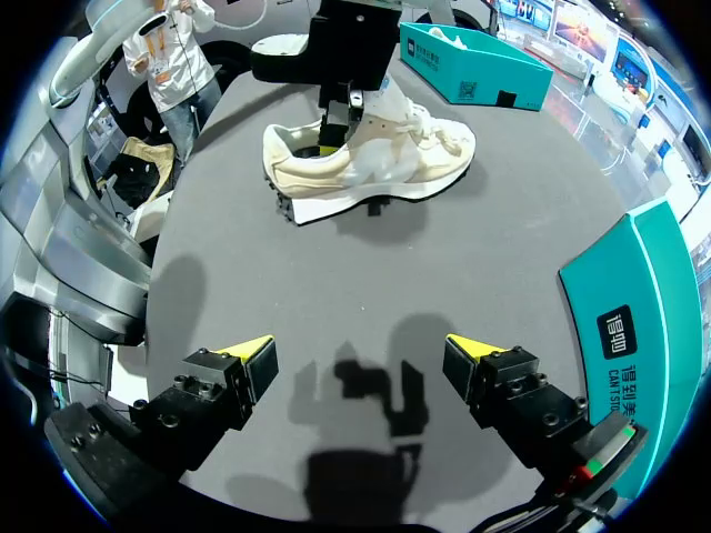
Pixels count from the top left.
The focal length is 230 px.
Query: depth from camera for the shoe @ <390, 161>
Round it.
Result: 0.25 metres.
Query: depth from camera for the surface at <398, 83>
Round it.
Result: 0.46 metres.
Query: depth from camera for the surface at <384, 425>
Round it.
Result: 0.19 metres.
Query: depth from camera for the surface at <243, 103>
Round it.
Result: 0.51 metres.
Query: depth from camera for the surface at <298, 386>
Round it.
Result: 0.21 metres.
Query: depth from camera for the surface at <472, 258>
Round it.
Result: 0.25 metres.
